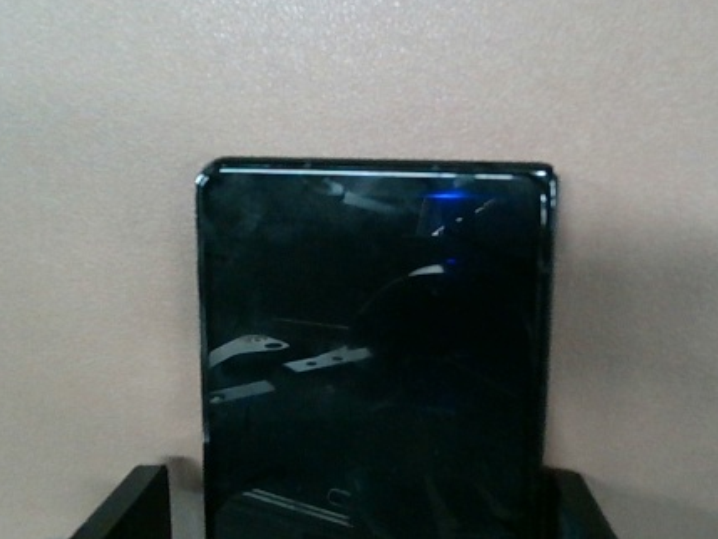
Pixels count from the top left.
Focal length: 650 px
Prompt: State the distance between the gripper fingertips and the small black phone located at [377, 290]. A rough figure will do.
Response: Around 6 centimetres

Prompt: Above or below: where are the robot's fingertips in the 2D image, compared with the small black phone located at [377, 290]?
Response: Below

